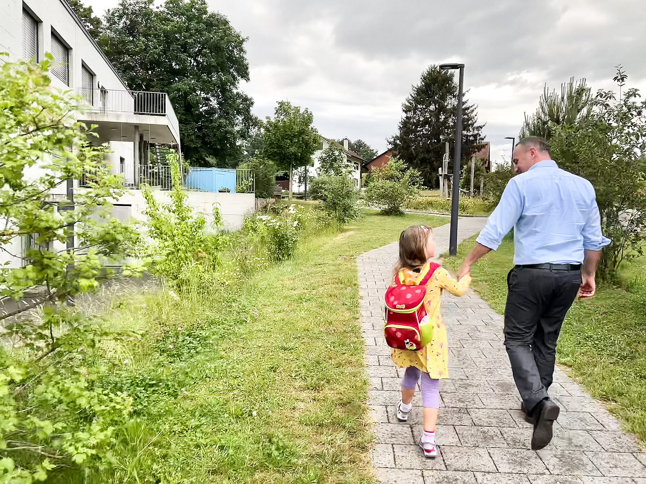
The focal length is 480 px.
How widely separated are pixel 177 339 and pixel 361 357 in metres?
2.15

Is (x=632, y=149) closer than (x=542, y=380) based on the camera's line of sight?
No

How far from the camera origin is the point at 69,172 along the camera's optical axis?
2488 millimetres

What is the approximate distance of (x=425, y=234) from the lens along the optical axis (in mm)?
3080

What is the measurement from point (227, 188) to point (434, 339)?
20001 mm

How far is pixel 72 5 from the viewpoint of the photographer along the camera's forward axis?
3709 cm

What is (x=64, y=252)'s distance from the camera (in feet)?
8.25

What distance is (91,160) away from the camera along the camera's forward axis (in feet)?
9.07

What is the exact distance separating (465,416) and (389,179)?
88.7 ft

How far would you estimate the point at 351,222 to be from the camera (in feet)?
73.3

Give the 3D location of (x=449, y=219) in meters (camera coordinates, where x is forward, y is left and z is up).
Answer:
(27.59, -7.25, 1.31)

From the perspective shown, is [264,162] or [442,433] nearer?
[442,433]

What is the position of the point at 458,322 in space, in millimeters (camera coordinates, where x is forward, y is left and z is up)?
(6371, -1791, -1070)

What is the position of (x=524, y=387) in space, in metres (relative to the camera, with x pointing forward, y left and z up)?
(3.21, -1.34, -0.97)

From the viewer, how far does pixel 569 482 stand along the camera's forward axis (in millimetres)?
2799

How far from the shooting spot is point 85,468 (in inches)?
106

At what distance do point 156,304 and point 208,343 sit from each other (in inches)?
78.6

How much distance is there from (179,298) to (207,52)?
32847mm

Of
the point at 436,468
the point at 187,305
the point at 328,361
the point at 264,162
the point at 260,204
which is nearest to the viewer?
the point at 436,468

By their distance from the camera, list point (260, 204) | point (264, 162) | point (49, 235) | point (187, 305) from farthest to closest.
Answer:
point (264, 162), point (260, 204), point (187, 305), point (49, 235)

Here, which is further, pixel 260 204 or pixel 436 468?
pixel 260 204

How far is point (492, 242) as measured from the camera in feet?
10.5

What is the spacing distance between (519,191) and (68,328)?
2923 millimetres
